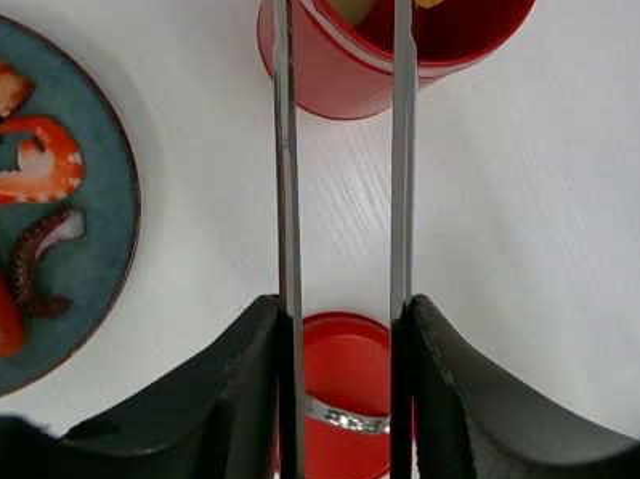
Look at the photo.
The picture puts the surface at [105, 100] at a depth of 336 millimetres.
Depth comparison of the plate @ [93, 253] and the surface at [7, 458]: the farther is the plate @ [93, 253].
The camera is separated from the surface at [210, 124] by 373 millimetres.
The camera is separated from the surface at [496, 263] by 410 millimetres.
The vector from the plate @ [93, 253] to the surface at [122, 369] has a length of 72 millimetres.
